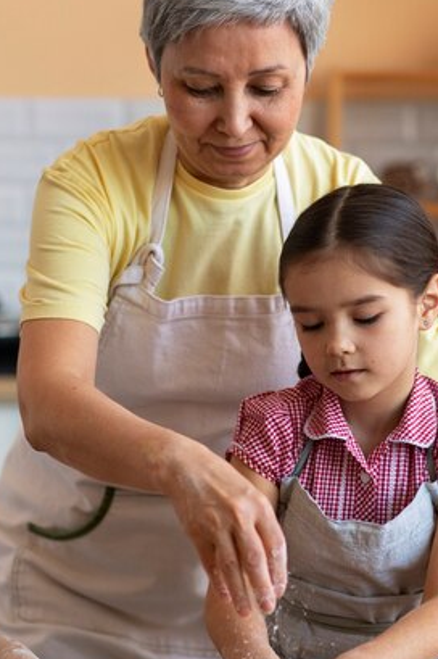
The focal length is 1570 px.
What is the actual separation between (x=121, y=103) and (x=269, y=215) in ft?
6.37

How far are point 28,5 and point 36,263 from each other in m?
2.16

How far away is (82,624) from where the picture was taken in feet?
6.81

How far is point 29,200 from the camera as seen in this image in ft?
12.6

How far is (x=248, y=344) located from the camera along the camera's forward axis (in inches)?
77.8

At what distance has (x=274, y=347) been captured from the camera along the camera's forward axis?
1.98m

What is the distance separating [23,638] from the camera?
2066 millimetres

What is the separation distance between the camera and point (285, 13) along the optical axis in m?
1.75

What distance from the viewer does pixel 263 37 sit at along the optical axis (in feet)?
5.71

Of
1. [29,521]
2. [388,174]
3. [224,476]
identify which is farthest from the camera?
[388,174]

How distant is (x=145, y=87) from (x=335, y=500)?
2.26 m

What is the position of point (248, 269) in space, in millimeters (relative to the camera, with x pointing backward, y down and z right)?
(-1973, -75, 38)

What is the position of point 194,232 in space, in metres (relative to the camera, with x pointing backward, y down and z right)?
(-1.94, -0.12, -0.03)

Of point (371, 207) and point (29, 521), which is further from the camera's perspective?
point (29, 521)

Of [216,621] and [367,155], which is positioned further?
[367,155]

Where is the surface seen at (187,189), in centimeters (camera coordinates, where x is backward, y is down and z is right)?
(-195, -17, -4)

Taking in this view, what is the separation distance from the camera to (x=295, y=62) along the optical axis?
179 centimetres

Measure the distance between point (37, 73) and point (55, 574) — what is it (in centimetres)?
200

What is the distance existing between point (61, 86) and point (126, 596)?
6.66 feet

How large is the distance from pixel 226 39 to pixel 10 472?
778 mm

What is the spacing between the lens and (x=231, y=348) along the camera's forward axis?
198 centimetres

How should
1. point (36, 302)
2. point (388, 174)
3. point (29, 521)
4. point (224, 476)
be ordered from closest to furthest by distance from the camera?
point (224, 476)
point (36, 302)
point (29, 521)
point (388, 174)

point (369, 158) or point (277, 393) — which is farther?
point (369, 158)
